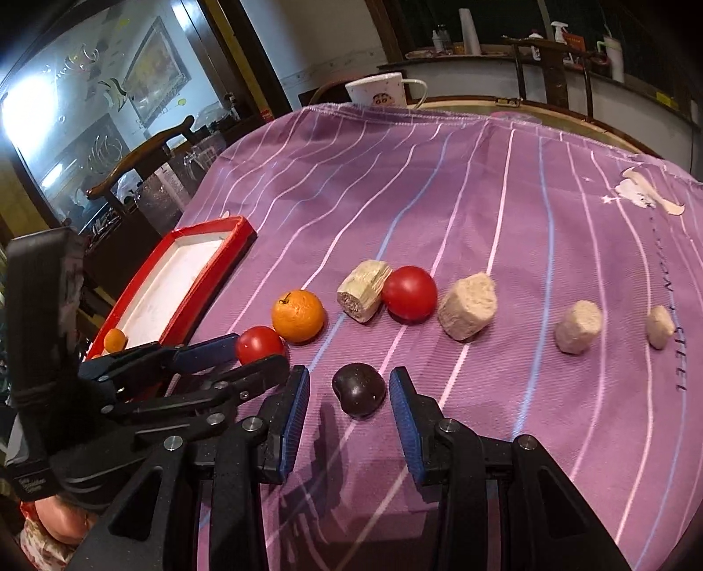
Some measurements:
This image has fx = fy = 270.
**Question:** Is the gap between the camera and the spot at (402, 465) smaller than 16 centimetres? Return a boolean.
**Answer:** True

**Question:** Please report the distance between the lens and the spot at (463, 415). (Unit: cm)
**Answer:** 11.7 centimetres, roughly.

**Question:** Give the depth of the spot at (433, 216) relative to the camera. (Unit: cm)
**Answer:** The depth is 20.9 centimetres.

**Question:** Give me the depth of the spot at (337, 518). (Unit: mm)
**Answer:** I'd say 102 millimetres.

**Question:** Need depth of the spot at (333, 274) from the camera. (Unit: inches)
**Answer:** Estimated at 8.2 inches.

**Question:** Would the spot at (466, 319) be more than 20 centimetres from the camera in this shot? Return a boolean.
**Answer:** False

